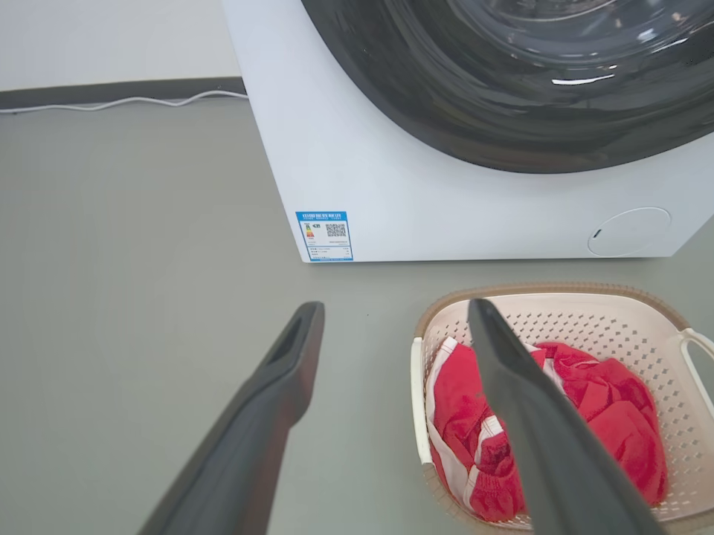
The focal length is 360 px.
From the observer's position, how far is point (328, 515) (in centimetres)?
33.3

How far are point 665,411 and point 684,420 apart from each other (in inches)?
0.84

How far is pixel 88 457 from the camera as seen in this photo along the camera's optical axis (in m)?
0.37

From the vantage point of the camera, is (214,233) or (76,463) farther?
(214,233)

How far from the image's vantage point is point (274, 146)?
0.36 m

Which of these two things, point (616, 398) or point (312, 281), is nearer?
point (616, 398)

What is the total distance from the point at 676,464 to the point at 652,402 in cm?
5.8

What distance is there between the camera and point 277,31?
28.1cm

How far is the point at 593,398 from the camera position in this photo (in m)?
0.32

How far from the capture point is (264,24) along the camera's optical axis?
278 millimetres

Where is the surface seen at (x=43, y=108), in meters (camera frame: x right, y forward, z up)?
(-0.563, 0.714, 0.287)

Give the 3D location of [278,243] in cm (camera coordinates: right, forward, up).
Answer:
(-10.8, 52.8, 3.3)

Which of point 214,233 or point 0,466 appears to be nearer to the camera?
point 0,466

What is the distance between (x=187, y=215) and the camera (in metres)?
0.56

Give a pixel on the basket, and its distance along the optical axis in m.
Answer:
(596,326), 0.355 m

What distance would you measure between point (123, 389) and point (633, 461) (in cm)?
51.2

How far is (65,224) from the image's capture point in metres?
0.54

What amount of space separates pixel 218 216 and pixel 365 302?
0.836ft
